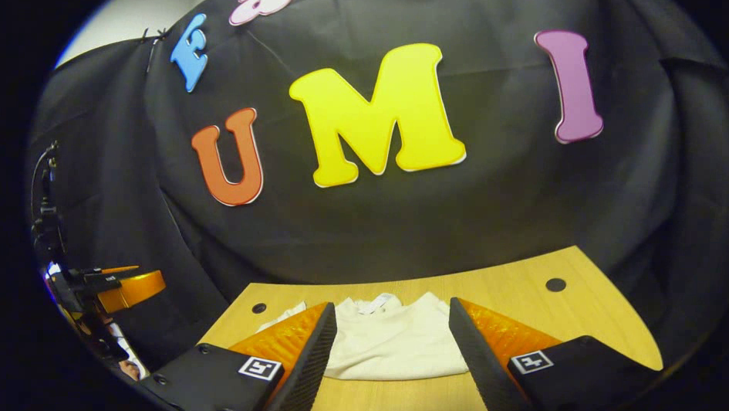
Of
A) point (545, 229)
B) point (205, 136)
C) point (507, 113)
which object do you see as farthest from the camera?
point (205, 136)

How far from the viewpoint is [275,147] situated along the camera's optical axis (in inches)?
24.06

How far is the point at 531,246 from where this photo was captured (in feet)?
1.847

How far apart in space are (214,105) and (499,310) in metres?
1.014

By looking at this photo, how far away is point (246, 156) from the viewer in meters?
0.642

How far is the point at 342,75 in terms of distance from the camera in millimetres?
517

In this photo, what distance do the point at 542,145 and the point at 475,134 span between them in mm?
177

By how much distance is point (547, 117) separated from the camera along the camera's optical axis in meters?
0.430

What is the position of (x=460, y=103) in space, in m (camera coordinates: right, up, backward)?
(0.209, 0.256, -0.476)

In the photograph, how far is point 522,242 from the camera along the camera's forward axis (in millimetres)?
562

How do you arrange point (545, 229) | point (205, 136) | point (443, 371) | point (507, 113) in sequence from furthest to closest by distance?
1. point (205, 136)
2. point (545, 229)
3. point (507, 113)
4. point (443, 371)

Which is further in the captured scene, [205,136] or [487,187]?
[205,136]

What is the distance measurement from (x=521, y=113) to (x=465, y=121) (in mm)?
141

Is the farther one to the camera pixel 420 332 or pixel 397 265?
pixel 397 265

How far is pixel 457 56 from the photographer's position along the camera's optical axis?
0.440m

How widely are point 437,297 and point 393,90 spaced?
1.898ft

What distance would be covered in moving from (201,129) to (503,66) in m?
0.895

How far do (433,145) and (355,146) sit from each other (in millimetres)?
182

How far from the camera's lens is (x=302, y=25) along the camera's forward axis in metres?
0.489

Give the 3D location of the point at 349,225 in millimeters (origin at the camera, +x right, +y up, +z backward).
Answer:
(-41, -58, -640)

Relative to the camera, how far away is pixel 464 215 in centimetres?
56.5

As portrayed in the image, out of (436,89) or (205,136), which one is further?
(205,136)

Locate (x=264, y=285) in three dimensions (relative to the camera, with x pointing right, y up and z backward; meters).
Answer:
(-0.380, -0.339, -0.830)
